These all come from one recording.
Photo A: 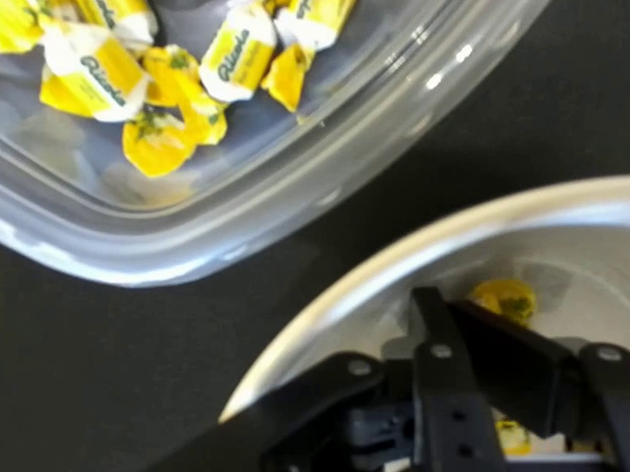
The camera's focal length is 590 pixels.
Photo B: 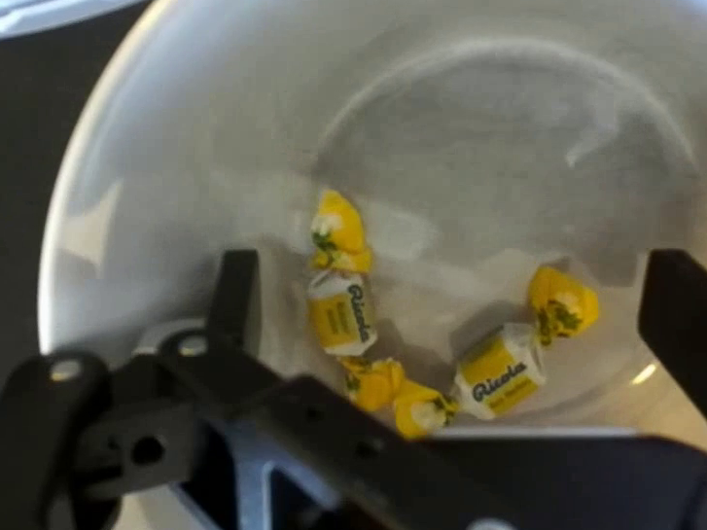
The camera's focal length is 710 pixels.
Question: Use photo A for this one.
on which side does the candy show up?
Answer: left

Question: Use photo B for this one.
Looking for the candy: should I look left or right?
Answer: right

